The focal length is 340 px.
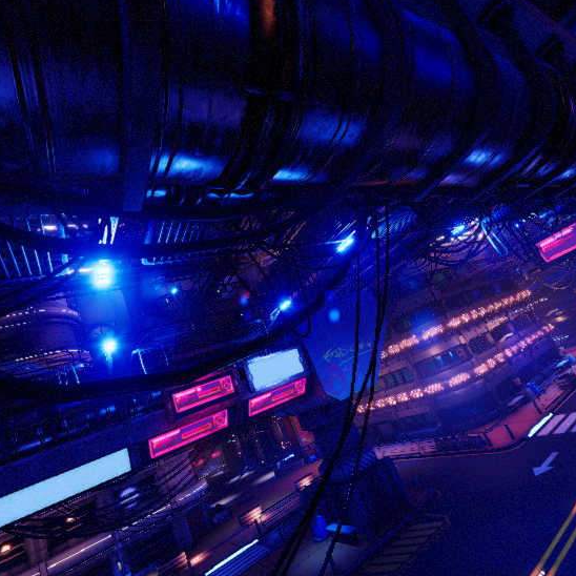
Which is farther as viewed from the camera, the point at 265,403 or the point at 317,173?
the point at 265,403

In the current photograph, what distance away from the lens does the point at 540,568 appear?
11.5m

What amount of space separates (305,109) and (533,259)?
2062 inches

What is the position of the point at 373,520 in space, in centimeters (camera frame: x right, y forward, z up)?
(467, 1772, -1274)

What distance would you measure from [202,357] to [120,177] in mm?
15308

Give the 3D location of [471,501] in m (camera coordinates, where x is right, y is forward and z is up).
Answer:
(9.96, 17.79, -11.66)

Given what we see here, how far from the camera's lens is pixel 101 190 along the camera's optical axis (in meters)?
2.92

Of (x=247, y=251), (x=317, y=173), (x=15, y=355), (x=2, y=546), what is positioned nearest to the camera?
(x=317, y=173)

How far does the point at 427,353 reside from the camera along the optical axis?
104ft

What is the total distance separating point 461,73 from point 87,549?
36.1m

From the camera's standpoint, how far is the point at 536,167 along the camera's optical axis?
5554mm

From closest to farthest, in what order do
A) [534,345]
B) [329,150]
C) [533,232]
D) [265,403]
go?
[329,150] < [265,403] < [534,345] < [533,232]

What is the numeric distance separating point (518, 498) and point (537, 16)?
777 inches

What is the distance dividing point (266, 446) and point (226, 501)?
480 inches

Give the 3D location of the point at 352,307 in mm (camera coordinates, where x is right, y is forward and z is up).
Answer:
(4354, 22783, -1374)

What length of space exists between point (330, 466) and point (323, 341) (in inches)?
705

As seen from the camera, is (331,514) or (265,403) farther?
(331,514)

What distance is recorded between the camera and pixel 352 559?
16500 mm

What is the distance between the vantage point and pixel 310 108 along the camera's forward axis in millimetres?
2650

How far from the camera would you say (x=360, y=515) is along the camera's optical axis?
1859cm

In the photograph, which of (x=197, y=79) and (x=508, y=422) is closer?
(x=197, y=79)

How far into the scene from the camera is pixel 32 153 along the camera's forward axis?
1.97 metres

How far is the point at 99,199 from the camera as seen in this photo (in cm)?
295
